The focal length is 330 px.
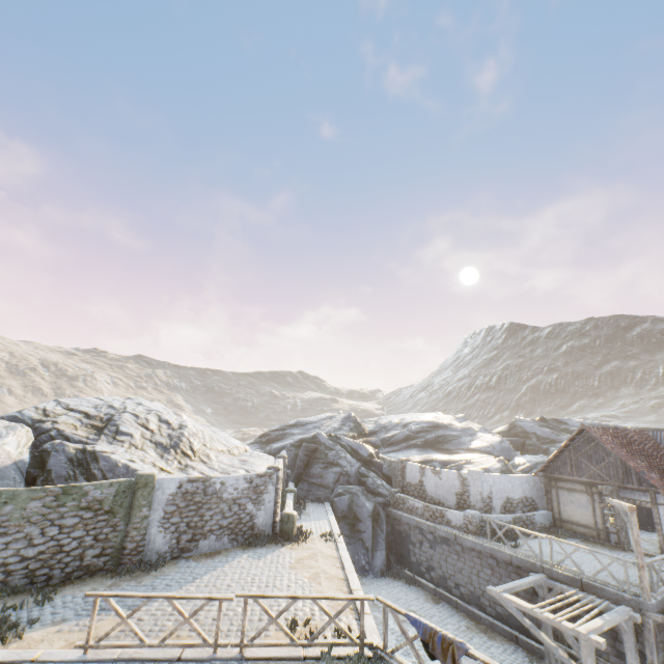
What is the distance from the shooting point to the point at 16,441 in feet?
45.7

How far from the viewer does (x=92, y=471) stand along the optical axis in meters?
14.0

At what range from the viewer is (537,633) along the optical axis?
1091cm

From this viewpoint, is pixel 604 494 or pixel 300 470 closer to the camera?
pixel 604 494

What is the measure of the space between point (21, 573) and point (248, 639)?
26.2ft

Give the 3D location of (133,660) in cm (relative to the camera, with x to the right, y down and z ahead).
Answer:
(-450, 744, 752)

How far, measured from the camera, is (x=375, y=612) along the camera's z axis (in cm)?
1605

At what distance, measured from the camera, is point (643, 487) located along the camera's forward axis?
1611 centimetres

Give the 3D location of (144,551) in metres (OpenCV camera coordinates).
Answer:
(-7.02, 8.23, 12.45)

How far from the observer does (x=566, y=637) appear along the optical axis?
33.6ft

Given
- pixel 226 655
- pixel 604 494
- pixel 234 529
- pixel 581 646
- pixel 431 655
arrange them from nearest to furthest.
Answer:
pixel 431 655, pixel 226 655, pixel 581 646, pixel 234 529, pixel 604 494

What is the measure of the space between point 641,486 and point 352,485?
16.0 m

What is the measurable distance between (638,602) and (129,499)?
18.5 m

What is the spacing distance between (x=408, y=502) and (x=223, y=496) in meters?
12.6

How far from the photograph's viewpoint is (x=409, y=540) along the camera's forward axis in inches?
813

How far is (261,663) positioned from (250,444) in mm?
30070

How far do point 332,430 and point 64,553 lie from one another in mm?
22419

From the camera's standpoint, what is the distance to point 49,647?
7.83 m

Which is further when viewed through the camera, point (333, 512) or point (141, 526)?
point (333, 512)

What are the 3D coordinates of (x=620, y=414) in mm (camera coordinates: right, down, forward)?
(61847, 17655, 71062)

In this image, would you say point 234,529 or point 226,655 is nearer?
point 226,655

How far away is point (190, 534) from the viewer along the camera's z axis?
44.4 feet

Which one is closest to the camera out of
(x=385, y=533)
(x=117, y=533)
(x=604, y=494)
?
(x=117, y=533)
